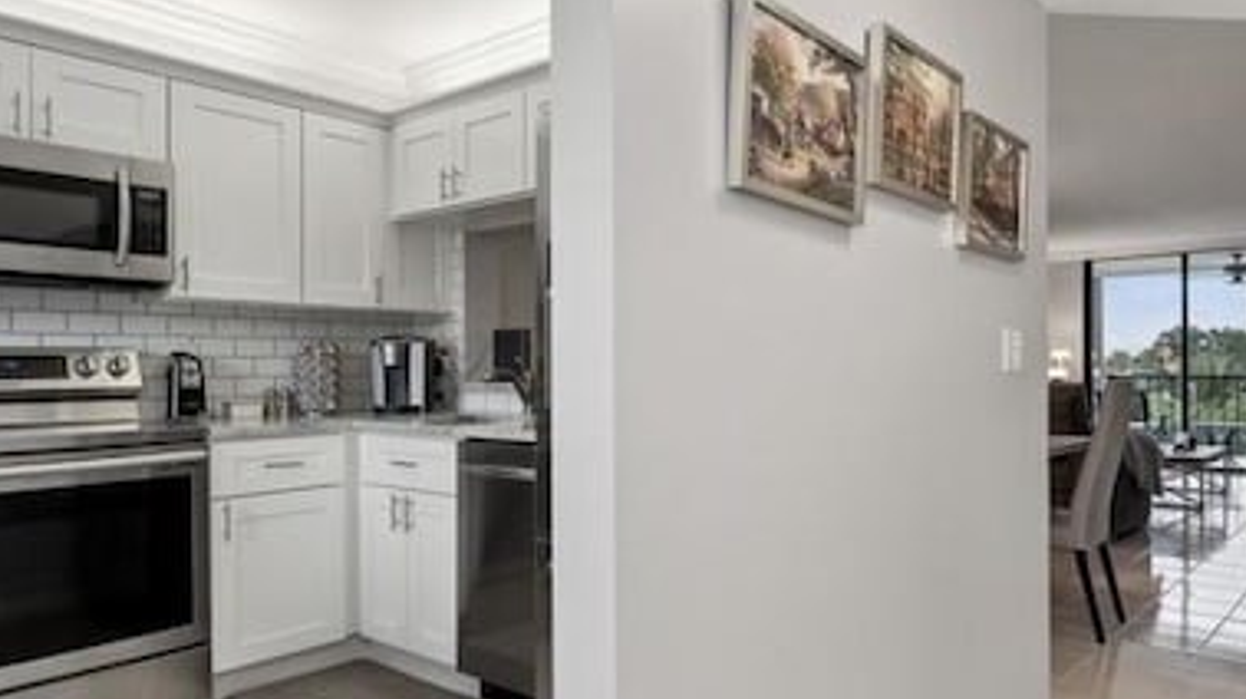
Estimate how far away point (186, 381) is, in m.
3.39
